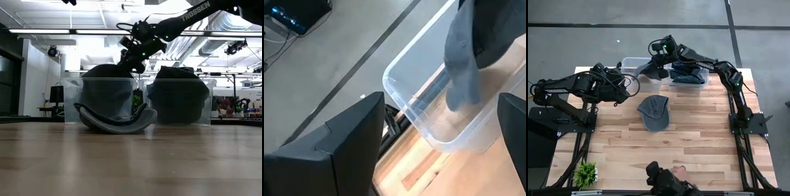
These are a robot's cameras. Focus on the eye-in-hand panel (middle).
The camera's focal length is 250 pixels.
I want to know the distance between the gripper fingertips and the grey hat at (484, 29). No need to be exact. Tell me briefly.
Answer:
About 22 cm.
